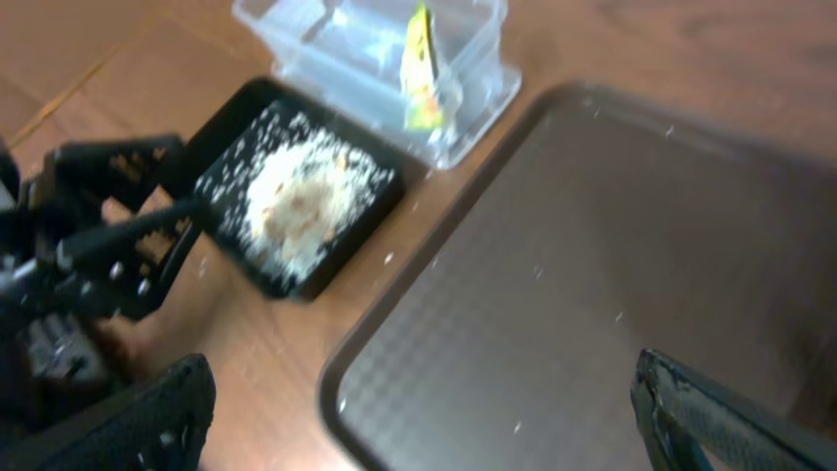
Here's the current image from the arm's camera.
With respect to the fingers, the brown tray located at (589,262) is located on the right.
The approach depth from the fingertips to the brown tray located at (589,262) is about 24 centimetres.
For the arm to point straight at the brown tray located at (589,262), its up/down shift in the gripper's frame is 10 centimetres down.
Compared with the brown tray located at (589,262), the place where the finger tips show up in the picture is lower.
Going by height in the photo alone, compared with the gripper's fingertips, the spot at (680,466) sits lower.
